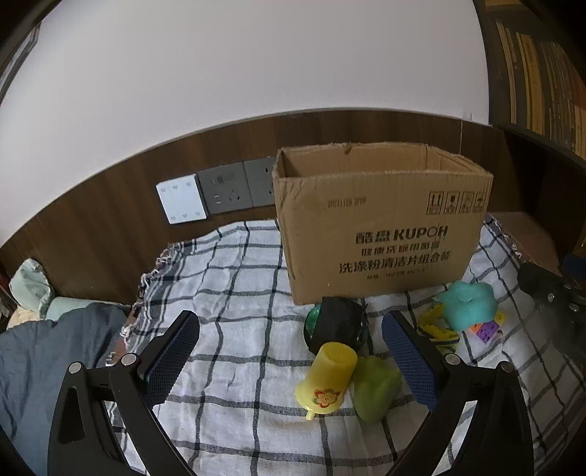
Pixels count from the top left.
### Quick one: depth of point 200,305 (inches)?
10.3 in

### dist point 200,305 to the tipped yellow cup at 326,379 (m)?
0.184 m

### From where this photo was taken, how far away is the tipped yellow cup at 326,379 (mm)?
144 mm

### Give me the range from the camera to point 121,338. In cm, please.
25.2 cm

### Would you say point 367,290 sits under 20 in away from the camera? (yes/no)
Yes

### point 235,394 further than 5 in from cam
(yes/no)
Yes

